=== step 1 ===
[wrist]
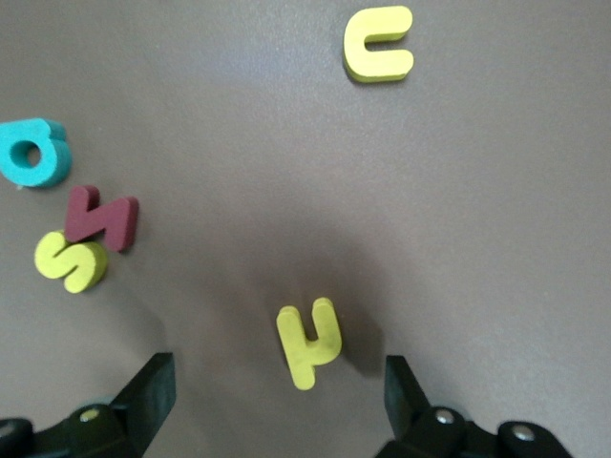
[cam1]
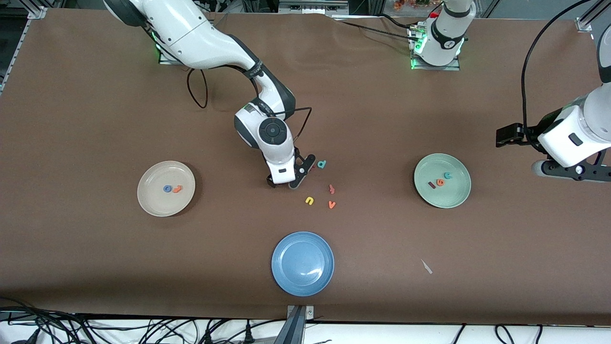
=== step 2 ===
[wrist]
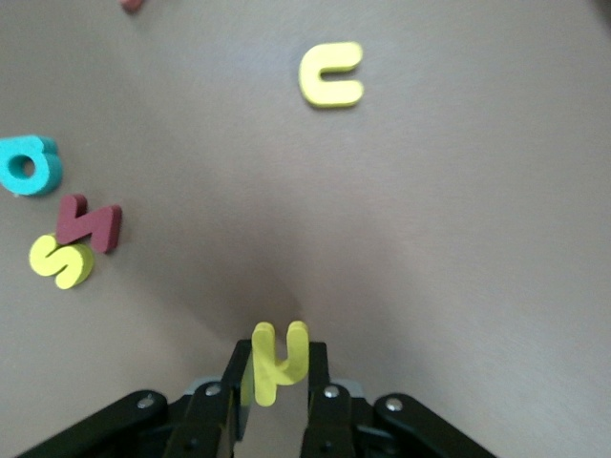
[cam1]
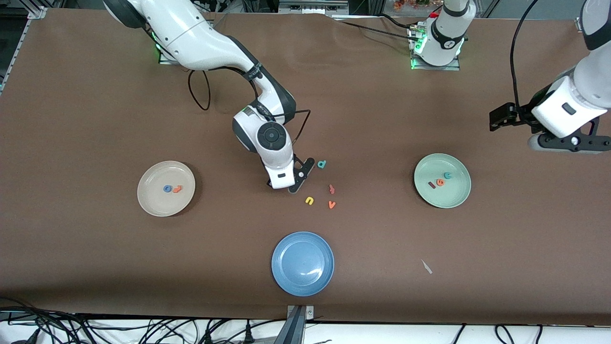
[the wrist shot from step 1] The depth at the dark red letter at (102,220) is 14 centimetres.
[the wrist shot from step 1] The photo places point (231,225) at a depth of 15 centimetres.
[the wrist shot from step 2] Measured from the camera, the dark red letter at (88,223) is 16 centimetres away.
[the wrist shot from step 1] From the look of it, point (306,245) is 15 centimetres from the camera.
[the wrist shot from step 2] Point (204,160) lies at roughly 16 centimetres from the camera.
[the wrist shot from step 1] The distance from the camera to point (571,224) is 15 centimetres.
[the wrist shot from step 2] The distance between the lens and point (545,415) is 18 centimetres.
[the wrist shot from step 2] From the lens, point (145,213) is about 17 centimetres away.
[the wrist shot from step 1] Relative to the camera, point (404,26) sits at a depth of 13 centimetres.
